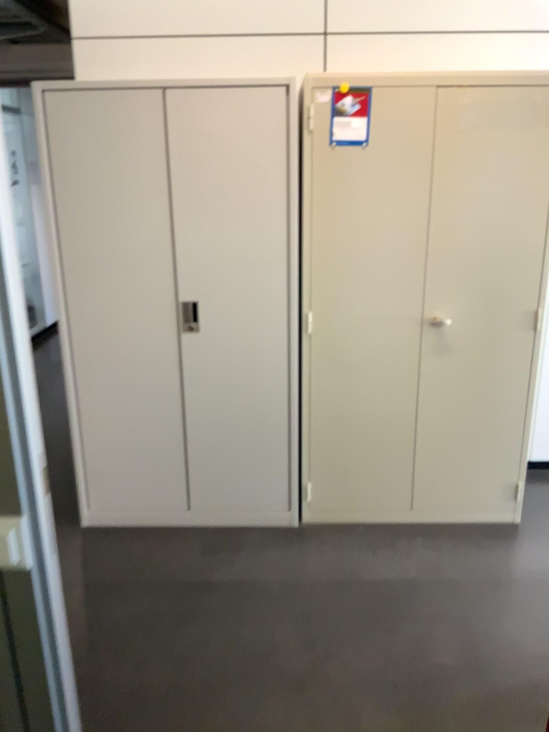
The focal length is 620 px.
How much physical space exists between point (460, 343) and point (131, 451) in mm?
1522

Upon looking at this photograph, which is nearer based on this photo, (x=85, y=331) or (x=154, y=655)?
(x=154, y=655)

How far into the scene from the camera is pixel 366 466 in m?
2.80

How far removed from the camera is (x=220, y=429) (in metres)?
2.72

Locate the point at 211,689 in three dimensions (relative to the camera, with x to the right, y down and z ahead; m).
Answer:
(-0.19, 1.03, 1.91)

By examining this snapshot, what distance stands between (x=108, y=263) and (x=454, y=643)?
6.32ft

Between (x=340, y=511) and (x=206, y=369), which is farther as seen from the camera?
(x=340, y=511)

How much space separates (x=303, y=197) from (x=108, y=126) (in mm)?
796

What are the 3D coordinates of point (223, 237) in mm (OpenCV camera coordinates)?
(-202, -485, 2477)

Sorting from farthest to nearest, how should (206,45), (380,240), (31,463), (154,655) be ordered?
(206,45), (380,240), (154,655), (31,463)

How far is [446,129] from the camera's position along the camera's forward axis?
2369mm

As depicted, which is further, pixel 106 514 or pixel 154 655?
pixel 106 514

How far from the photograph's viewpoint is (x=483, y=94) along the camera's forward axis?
91.7 inches

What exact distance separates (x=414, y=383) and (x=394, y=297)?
0.39 m

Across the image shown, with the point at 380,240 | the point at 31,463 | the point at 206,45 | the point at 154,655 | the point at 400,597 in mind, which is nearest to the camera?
the point at 31,463

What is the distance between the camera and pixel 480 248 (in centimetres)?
250

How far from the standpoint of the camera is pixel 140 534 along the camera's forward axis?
2.76m

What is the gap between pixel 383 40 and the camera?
9.04ft

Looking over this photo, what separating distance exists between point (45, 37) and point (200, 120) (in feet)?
5.26

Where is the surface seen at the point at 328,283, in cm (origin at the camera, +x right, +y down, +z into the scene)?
(23, -31, 255)

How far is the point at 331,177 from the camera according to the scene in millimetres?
2428

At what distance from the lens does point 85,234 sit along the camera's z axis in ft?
8.19

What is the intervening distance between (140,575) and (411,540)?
1167 mm
